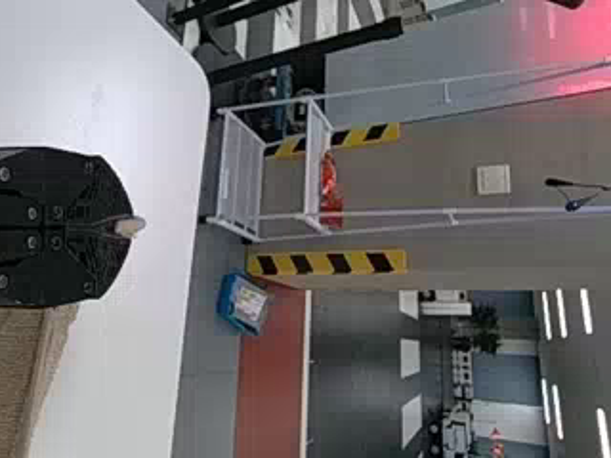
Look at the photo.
(1) How far does the camera sit from point (527, 317)? Answer in cm. No need to be exact. Say it as you would aloud.
Solution: One thousand three hundred fifty-four centimetres.
(2) Next: point (260, 203) or point (474, 159), which is closer to the camera?
Solution: Point (474, 159).
(3) camera to point (102, 336) distance pls
Answer in cm. No need to be exact. Say it as you would aloud.
Solution: Thirty-three centimetres.
